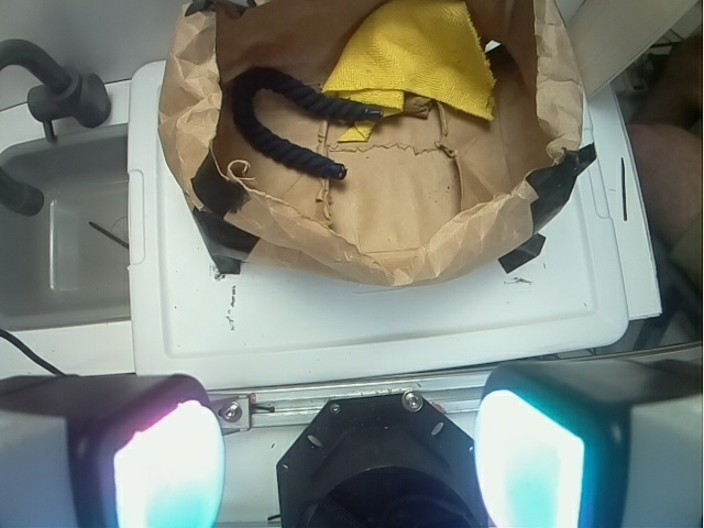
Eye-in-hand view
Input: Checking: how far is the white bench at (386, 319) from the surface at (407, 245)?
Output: Roughly 0.062 m.
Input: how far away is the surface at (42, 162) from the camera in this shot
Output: Roughly 0.335 m.
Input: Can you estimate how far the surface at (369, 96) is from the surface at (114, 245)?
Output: Roughly 0.265 m.
